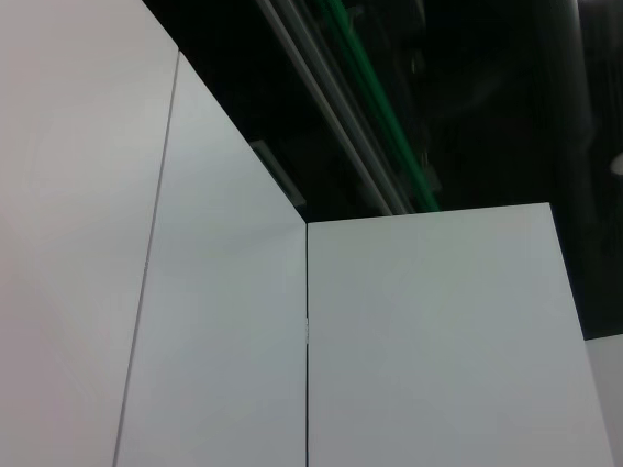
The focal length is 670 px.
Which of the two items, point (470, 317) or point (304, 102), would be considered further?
point (304, 102)

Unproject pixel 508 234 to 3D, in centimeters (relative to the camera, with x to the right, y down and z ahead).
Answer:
(32.9, 0.2, 112.2)

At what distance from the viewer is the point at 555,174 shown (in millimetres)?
3698

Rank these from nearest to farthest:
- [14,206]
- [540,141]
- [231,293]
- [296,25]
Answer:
[14,206] → [231,293] → [296,25] → [540,141]

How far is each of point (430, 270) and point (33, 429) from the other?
2.450 ft

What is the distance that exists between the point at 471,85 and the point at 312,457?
8.573ft

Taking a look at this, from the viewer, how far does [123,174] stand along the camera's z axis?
2.159 feet

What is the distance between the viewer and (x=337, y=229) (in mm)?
1196

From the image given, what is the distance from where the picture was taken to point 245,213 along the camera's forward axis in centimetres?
93.8

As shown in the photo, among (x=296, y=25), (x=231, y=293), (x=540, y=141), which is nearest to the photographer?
(x=231, y=293)

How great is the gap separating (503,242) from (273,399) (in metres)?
0.48

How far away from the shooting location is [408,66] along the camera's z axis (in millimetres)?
3156

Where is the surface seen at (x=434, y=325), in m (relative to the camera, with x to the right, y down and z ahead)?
(0.193, 0.145, 1.049)

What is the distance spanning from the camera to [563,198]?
12.664 ft

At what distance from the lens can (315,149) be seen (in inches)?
117.12

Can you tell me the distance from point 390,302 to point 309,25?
5.465 feet

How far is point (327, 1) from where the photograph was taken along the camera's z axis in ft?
8.12

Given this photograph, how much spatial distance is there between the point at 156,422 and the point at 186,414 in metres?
0.06

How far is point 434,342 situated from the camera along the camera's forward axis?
1.03m

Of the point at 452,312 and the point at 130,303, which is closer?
the point at 130,303

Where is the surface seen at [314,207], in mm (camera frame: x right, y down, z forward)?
(16, -132, 3334)

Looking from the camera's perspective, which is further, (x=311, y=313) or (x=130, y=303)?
(x=311, y=313)

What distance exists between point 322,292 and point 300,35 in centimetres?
160.4
